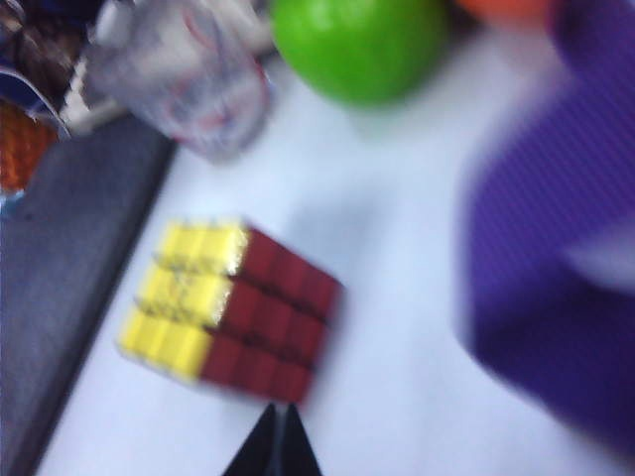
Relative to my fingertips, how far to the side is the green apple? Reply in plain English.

Centering the tool tip on the green apple calls for a sideways translation of 2.2 centimeters right.

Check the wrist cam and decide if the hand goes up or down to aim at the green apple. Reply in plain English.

To line up on the green apple, the camera view shows the gripper should go up.

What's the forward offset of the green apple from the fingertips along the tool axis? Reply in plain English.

The remaining forward travel before the fingers are even with the green apple is 13.4 centimeters.

